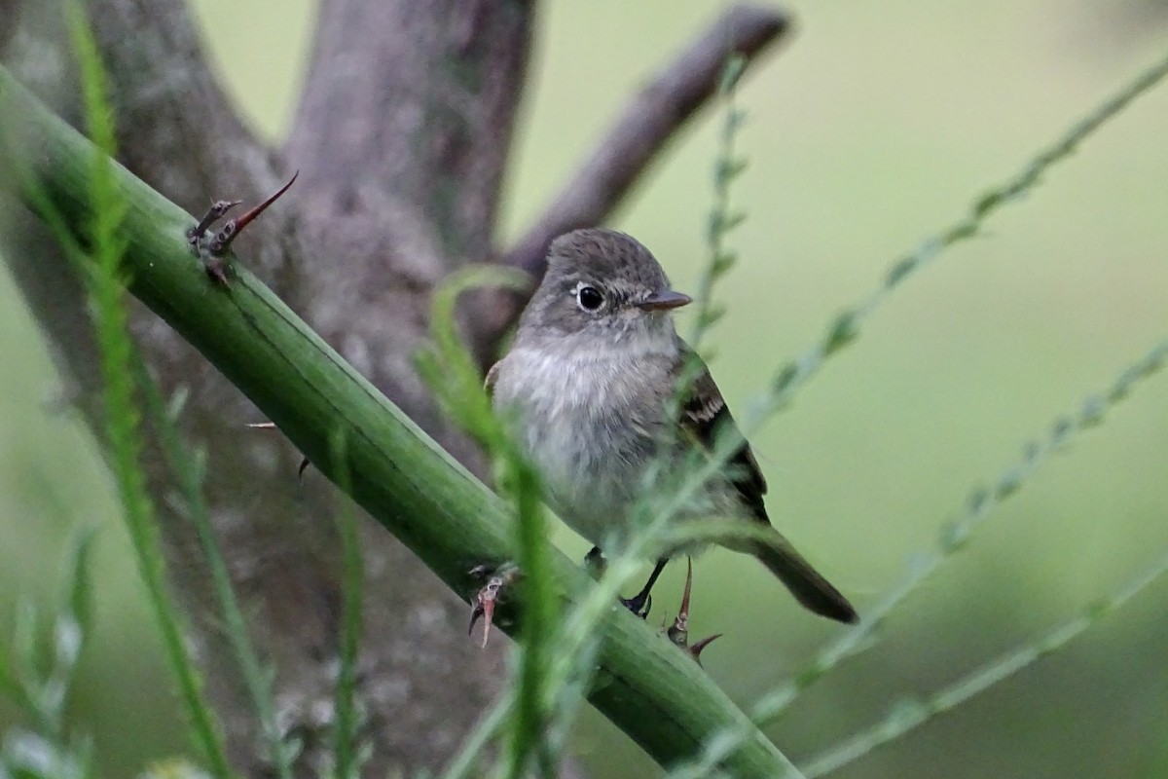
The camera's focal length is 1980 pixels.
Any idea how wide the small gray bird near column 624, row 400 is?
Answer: 43 mm
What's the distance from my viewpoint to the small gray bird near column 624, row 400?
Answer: 440 mm
